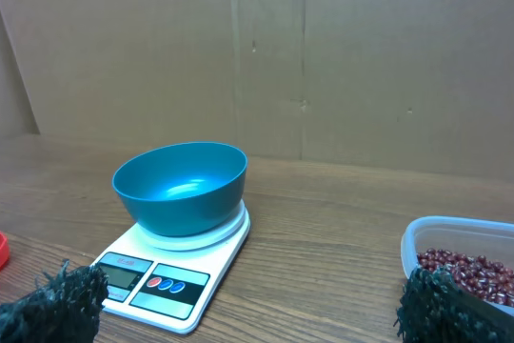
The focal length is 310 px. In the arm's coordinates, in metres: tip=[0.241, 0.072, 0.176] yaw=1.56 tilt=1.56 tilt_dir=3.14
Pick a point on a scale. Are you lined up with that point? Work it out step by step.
Scale: pixel (166, 271)
Spot straight below the gripper: below the image
Error right in the image ≈ -0.110 m
Error up in the image ≈ 0.187 m
Image right, in the arm's axes = (cos(yaw), sin(yaw)) = (cos(1.56), sin(1.56)) = (0.011, 1.000)
Image up, in the arm's axes = (-sin(yaw), cos(yaw)) = (-1.000, 0.011)
Move = error right × image right + error up × image up = -0.110 × (0.011, 1.000) + 0.187 × (-1.000, 0.011) = (-0.188, -0.108) m
Goal = tip + move = (0.241, 0.072) + (-0.188, -0.108) = (0.053, -0.036) m
Length of the move = √((-0.188)² + (-0.108)²) = 0.217 m
Lined up (within 0.02 m)? 0.217 ≥ 0.02, so no
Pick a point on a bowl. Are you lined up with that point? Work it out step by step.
Bowl: pixel (178, 185)
Spot straight below the gripper: below the image
Error right in the image ≈ -0.128 m
Error up in the image ≈ 0.336 m
Image right, in the arm's axes = (cos(yaw), sin(yaw)) = (cos(1.56), sin(1.56)) = (0.011, 1.000)
Image up, in the arm's axes = (-sin(yaw), cos(yaw)) = (-1.000, 0.011)
Move = error right × image right + error up × image up = -0.128 × (0.011, 1.000) + 0.336 × (-1.000, 0.011) = (-0.337, -0.124) m
Goal = tip + move = (0.241, 0.072) + (-0.337, -0.124) = (-0.096, -0.052) m
Length of the move = √((-0.337)² + (-0.124)²) = 0.359 m
Lined up (within 0.02 m)? 0.359 ≥ 0.02, so no
